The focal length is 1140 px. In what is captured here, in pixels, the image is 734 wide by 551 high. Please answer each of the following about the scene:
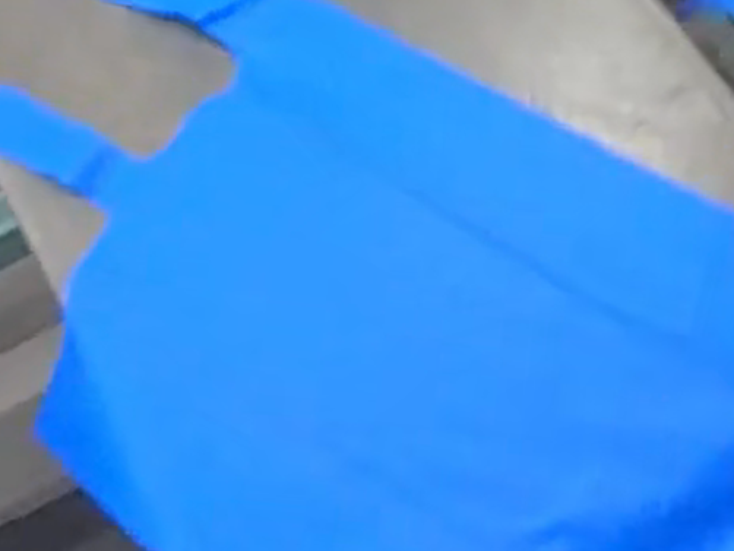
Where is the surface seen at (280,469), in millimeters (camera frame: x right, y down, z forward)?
(-49, 110, 645)

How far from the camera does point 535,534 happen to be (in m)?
0.603

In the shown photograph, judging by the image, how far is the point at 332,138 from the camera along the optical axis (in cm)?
69.0

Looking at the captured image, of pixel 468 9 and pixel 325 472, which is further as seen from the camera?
pixel 468 9

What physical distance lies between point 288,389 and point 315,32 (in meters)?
0.219

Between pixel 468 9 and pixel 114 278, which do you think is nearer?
pixel 114 278

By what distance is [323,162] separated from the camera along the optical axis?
2.259ft

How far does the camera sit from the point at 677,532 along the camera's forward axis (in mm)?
590

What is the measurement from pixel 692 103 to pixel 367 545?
0.327 m

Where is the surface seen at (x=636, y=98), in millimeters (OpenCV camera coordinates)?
(164, -107, 695)

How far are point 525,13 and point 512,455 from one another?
288mm

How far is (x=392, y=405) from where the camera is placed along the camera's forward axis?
65.1 centimetres

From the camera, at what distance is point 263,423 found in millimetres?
653

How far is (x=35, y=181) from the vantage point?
0.674m

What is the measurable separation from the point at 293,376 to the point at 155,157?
6.23 inches

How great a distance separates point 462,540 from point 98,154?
313 millimetres

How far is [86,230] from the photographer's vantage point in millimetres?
673

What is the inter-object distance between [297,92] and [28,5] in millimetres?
179

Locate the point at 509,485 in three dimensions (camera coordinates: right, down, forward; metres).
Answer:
(0.077, 0.114, 0.616)

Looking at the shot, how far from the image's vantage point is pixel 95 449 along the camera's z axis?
2.112 ft

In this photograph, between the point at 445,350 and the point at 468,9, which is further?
the point at 468,9
